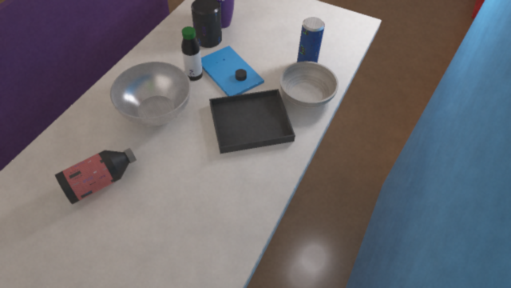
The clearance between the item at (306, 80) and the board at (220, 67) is 0.049 m.
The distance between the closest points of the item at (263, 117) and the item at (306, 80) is 0.007 m.
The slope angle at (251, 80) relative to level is 1°.
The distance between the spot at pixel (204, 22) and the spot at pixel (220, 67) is 0.118 m.
